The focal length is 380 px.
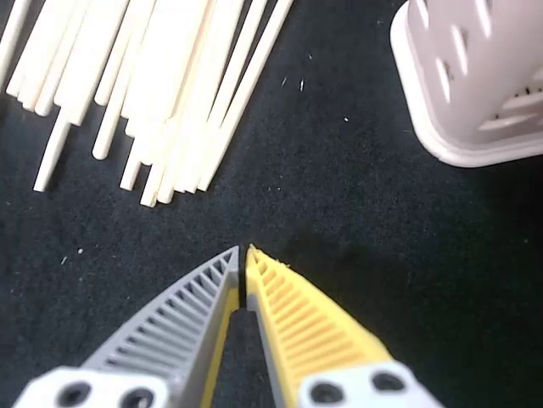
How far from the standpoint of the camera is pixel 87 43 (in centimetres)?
17.4

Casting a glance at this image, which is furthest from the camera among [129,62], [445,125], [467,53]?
[129,62]

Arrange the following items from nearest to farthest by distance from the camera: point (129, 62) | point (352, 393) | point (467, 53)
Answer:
1. point (352, 393)
2. point (467, 53)
3. point (129, 62)

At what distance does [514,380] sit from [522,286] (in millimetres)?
31

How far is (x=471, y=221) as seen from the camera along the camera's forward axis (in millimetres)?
137

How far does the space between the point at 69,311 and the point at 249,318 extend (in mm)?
75

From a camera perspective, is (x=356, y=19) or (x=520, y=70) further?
(x=356, y=19)

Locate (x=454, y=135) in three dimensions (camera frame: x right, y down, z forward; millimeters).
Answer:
(64, -21, 130)

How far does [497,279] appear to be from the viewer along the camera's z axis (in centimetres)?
13.2

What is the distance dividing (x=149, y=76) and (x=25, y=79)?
0.197ft

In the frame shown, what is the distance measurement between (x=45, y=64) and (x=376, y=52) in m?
0.145

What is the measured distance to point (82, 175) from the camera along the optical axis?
0.166 meters

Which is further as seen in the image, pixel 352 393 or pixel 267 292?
pixel 267 292

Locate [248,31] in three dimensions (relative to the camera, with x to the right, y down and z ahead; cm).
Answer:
(-0.6, -7.0, 16.3)

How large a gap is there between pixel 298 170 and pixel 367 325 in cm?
6.2

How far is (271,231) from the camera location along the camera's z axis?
0.148 meters

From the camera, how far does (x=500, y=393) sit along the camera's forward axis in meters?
0.126

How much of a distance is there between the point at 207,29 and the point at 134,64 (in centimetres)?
3.5

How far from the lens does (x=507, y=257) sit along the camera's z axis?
0.436 ft

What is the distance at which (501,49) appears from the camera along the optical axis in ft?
0.275

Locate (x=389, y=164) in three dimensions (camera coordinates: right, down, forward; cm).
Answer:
(4.8, -1.3, 14.5)

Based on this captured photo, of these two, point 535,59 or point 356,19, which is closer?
point 535,59

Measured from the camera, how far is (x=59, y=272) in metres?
0.159
